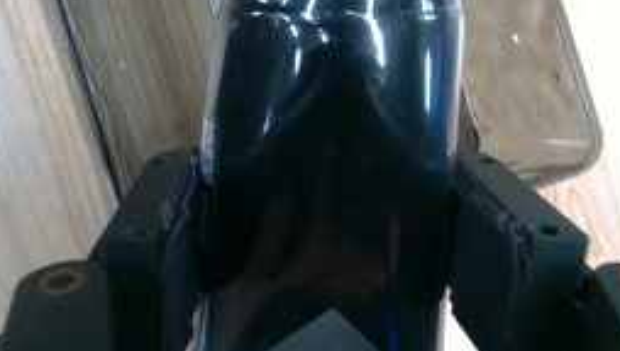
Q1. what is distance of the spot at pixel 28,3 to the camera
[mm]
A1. 213 mm

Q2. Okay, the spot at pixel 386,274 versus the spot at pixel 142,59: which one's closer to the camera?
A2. the spot at pixel 386,274

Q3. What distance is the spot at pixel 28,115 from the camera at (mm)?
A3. 215 mm

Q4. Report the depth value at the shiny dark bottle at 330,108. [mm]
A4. 77 mm

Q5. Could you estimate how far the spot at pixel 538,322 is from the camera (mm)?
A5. 75 mm

